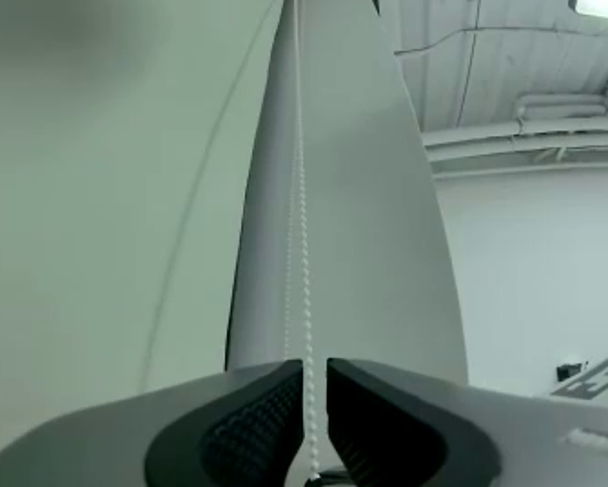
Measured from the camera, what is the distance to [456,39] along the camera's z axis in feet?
4.171

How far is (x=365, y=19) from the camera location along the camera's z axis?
0.452 metres

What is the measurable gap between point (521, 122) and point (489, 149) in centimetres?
28.8

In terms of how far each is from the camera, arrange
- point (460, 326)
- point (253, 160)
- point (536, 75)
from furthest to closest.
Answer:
point (536, 75), point (253, 160), point (460, 326)

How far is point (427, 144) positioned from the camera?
1.660m

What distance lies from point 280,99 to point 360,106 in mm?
136

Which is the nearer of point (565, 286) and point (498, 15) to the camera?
point (498, 15)

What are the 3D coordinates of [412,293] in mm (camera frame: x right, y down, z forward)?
(101, 47, 243)

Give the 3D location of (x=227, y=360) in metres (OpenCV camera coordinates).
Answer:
(-0.079, 0.121, 0.268)

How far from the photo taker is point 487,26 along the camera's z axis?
114.9cm

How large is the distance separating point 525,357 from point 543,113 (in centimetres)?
169.9

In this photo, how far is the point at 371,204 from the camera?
0.291m

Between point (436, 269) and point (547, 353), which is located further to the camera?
point (547, 353)

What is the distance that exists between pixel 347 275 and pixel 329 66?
36.4 centimetres

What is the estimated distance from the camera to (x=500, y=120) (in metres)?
1.782

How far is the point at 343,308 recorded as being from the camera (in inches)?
10.15

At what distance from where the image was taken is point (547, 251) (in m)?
1.617
